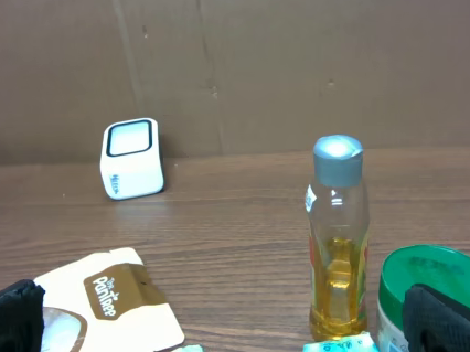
- Distance from the jaw tips to the bottle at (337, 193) along the approach axis? Round it.
- around 13 cm
- Calculate the tool-frame translation, excluding approach, that aligns the gripper with the small teal packet at (353, 351). Round it.
- 8 cm to the right, then 14 cm down
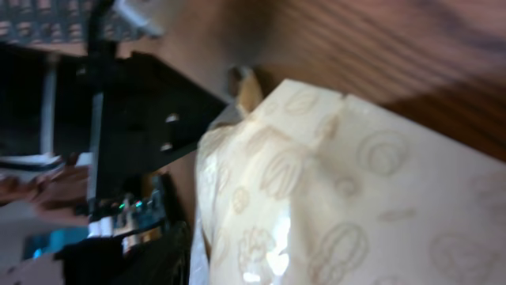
- Distance from the jaw tips to the grey basket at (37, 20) along the approach axis? Round it.
- around 27 cm
- Calculate the tool-frame translation, excluding approach, that aligns the gripper with the grey basket. Round it.
- 27 cm to the left, then 8 cm up
